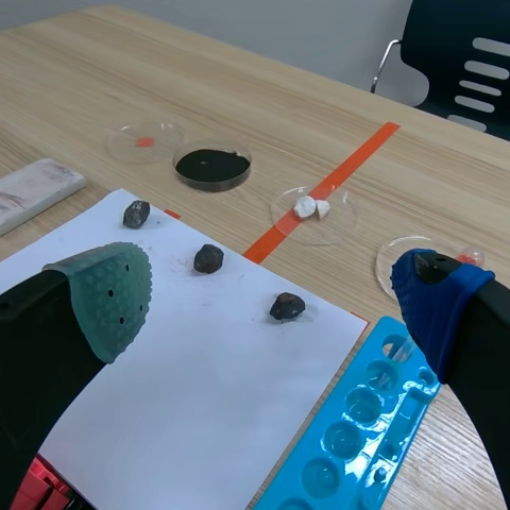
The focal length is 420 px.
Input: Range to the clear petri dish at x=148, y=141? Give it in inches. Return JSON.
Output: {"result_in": 20.1}
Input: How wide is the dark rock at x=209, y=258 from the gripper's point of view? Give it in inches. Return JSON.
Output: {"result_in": 1.0}
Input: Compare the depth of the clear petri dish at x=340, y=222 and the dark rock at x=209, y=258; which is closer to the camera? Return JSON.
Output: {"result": "dark rock"}
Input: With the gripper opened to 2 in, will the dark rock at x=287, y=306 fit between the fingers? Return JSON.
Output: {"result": true}
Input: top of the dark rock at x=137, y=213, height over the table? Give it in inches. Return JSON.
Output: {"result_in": 0.9}
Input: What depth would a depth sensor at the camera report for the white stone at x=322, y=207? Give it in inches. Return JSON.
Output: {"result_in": 17.1}
